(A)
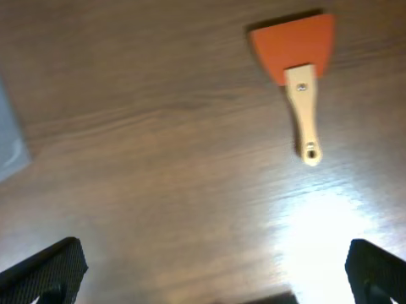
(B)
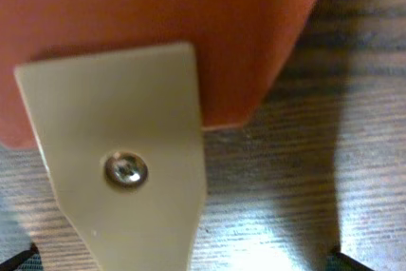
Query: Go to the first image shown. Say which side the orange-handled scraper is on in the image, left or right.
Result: right
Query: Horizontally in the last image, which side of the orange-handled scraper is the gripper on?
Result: right
